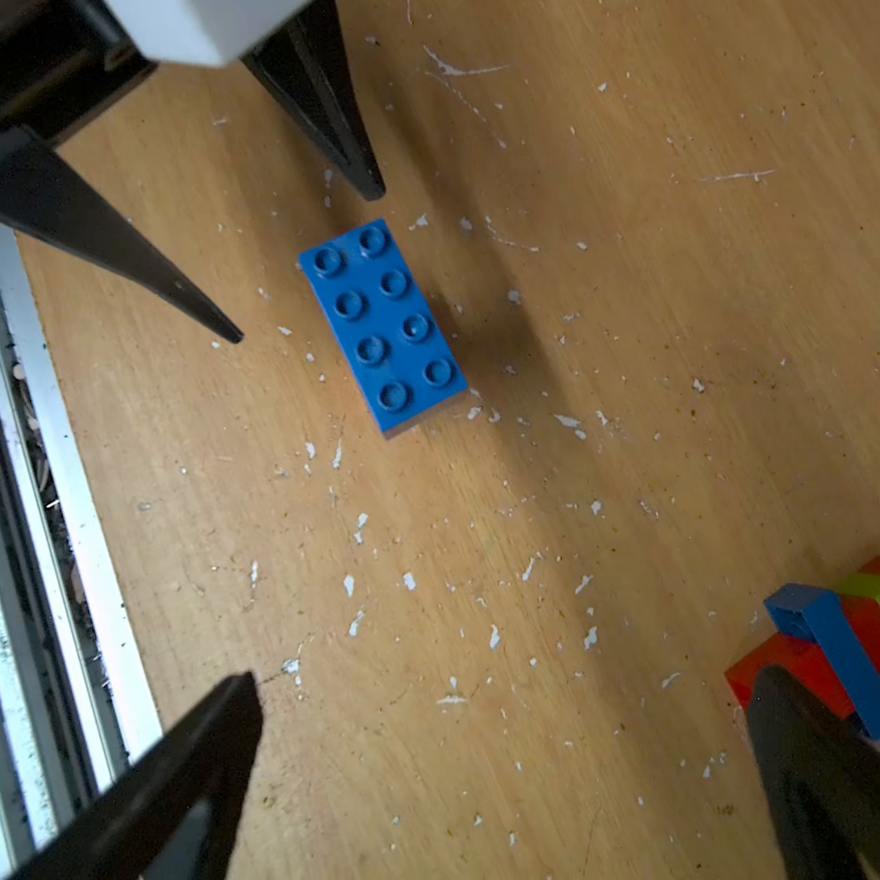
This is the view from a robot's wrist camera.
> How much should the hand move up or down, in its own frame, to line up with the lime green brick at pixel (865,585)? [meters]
The up/down offset of the lime green brick at pixel (865,585) from the tool axis, in the end effector's frame, is 0.122 meters down.
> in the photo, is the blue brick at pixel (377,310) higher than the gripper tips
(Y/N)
Y.
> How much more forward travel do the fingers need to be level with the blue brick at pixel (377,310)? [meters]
Measured along the approach axis, the fingertips are short of the blue brick at pixel (377,310) by 0.108 meters.
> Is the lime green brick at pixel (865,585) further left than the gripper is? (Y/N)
N
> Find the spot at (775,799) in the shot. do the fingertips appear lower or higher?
The fingertips are higher in the shot.
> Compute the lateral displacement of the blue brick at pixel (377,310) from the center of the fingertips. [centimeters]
Measured left/right from the fingertips, the blue brick at pixel (377,310) sits 3.9 centimeters to the left.
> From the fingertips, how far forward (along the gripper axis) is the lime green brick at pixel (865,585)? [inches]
The approach depth from the fingertips to the lime green brick at pixel (865,585) is about 5.9 inches.
